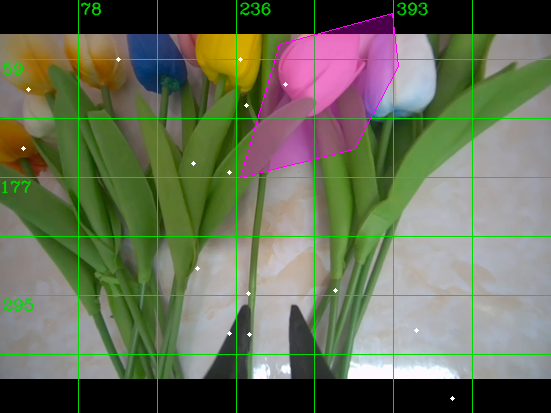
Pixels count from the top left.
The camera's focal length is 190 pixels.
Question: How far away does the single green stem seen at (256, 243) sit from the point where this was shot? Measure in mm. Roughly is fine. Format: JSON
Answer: {"result_mm": 138}

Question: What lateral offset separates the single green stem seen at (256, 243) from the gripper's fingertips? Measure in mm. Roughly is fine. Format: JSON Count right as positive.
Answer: {"right_mm": -7}

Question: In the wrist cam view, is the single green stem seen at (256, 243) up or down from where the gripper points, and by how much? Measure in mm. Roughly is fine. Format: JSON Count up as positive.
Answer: {"up_mm": 4}

